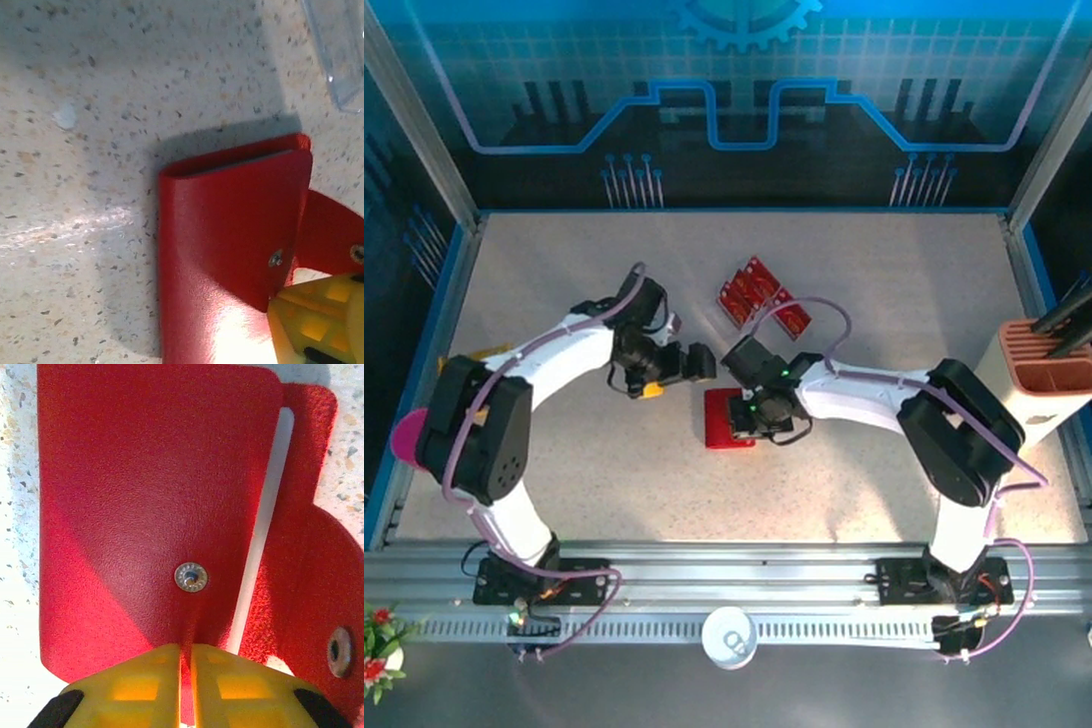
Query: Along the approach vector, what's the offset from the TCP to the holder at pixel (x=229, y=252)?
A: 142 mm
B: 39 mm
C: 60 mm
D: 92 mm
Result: C
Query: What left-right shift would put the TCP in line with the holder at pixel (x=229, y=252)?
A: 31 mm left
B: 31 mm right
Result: B
